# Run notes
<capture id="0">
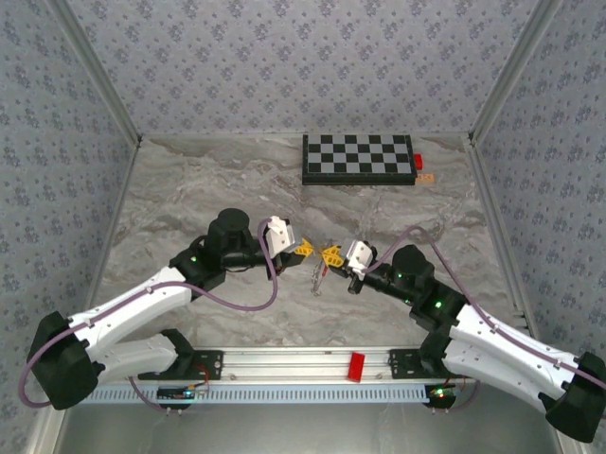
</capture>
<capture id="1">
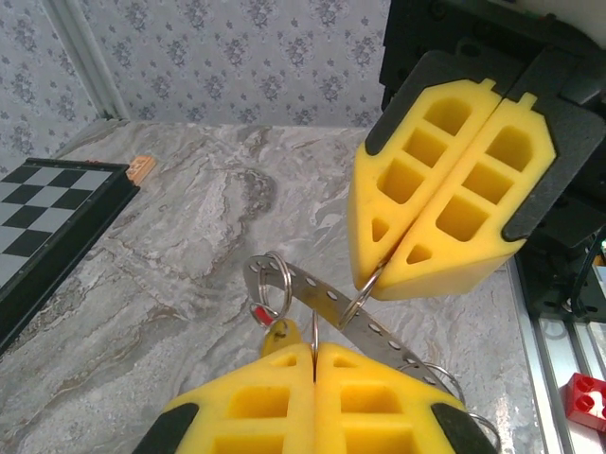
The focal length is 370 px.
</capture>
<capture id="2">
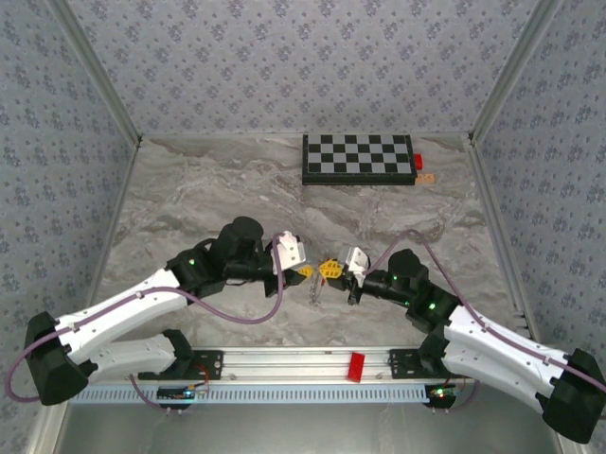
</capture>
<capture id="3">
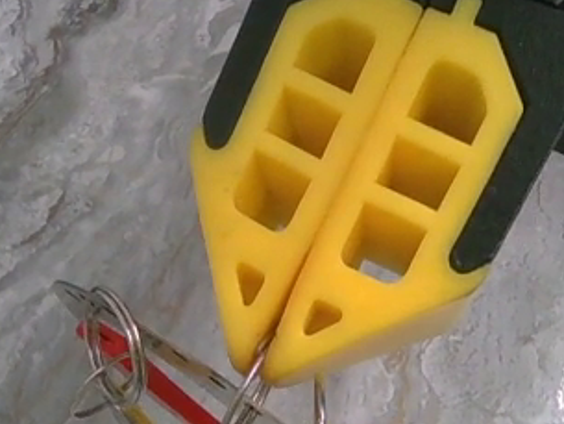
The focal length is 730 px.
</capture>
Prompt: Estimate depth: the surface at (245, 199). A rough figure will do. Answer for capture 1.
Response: 52 centimeters.

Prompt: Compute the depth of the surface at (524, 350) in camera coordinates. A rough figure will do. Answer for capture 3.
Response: 33 centimeters.

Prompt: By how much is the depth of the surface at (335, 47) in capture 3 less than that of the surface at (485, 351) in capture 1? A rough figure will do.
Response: 22 centimeters.

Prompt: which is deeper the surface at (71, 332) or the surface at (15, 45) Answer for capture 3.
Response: The surface at (15, 45).

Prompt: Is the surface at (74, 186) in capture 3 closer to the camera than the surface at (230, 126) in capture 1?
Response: Yes.

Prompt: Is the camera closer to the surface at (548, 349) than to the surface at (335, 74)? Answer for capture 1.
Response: Yes.

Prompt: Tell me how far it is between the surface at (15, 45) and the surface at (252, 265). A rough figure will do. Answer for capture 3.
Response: 39 centimeters.

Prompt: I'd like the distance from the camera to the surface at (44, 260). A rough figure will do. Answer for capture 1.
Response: 41 centimeters.

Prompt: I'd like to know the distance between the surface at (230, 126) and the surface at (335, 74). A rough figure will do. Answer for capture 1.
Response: 21 centimeters.

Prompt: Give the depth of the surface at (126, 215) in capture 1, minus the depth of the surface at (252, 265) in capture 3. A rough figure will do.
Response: 40 centimeters.

